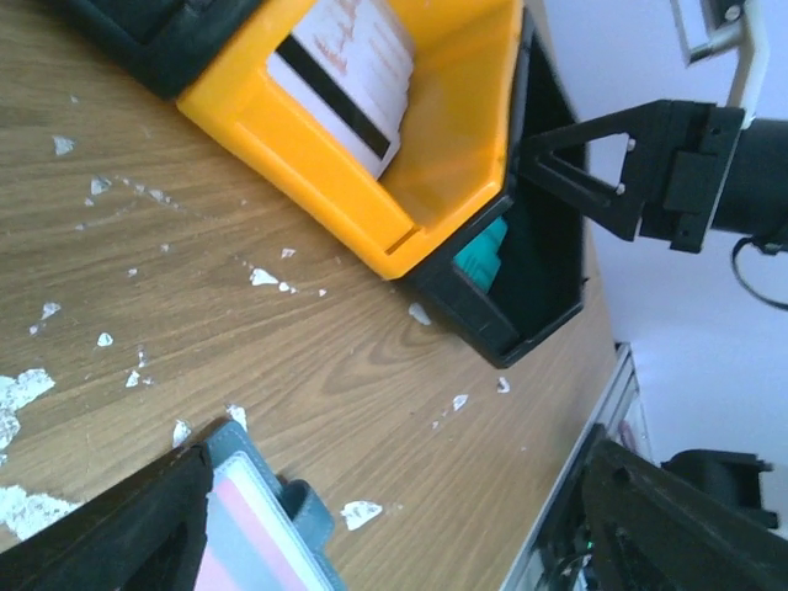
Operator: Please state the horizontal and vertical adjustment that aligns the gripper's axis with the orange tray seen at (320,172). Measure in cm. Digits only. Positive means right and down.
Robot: -2.8, -3.6
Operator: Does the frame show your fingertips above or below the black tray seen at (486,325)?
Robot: Below.
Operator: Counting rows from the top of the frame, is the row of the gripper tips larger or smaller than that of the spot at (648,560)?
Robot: Smaller.
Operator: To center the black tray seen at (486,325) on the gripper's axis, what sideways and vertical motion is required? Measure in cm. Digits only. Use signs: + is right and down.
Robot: 5.4, 6.2
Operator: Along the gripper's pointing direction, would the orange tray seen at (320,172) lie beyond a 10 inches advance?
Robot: No.
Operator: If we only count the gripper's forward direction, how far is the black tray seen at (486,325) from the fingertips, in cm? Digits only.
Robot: 17.5
